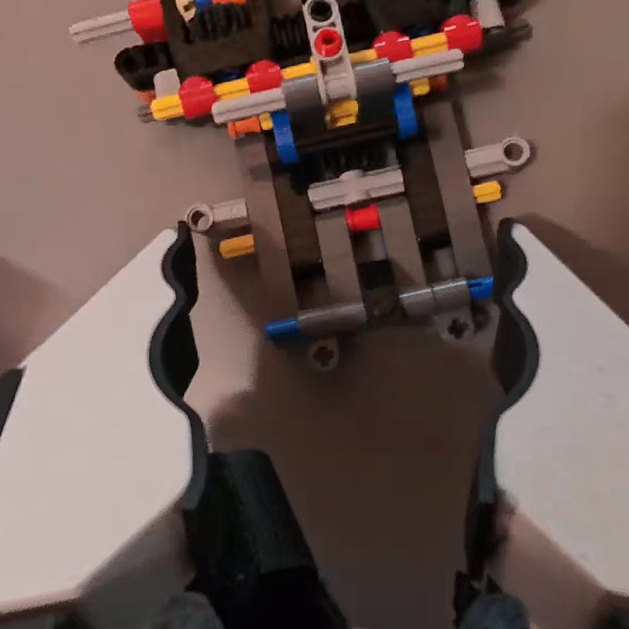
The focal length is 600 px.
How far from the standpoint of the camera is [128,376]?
0.294 feet

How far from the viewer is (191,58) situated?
5.52 inches

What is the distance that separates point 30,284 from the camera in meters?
0.171

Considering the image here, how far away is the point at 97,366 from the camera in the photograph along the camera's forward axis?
0.301 feet

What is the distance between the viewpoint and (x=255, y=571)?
0.079m

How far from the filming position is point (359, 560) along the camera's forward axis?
5.96 inches

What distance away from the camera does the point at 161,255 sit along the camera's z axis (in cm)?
11.8

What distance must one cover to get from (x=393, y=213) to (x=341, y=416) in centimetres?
5.3

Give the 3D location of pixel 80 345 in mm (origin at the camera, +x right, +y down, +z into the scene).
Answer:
(-36, 5, 96)

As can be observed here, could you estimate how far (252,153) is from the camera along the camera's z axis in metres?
0.150

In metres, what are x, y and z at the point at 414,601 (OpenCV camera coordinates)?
(0.025, 0.070, 0.149)

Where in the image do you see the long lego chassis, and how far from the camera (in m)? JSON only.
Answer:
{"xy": [327, 37], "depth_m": 0.130}
